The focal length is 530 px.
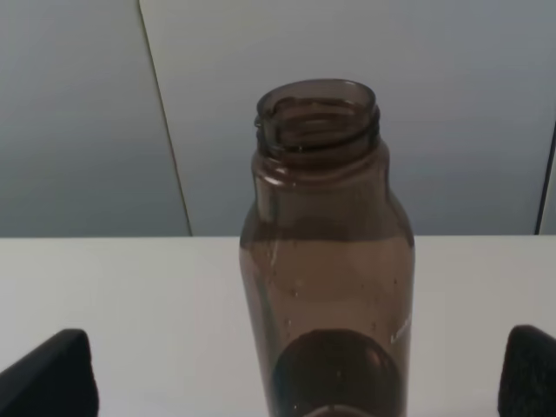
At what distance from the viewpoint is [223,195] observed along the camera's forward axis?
2.067 ft

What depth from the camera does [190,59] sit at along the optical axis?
21.18 inches

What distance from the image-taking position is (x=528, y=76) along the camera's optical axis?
510 millimetres

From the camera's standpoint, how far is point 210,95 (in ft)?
1.831

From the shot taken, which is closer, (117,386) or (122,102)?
(117,386)

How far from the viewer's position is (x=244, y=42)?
523 mm

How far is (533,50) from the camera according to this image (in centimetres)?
49.6

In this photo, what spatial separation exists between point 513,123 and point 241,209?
31.2 cm

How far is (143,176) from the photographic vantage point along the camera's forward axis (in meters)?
0.627

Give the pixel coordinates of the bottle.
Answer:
[326,252]

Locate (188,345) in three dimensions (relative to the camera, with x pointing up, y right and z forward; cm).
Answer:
(-9.6, -6.5, 37.6)

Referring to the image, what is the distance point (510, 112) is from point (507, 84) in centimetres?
3.0

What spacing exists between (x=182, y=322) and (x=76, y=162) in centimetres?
31.7

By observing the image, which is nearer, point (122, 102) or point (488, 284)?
point (488, 284)

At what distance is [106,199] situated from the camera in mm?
652

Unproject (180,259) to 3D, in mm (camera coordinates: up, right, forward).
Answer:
(-43, -86, 455)

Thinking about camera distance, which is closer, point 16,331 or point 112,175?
point 16,331

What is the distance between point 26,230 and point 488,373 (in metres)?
0.590
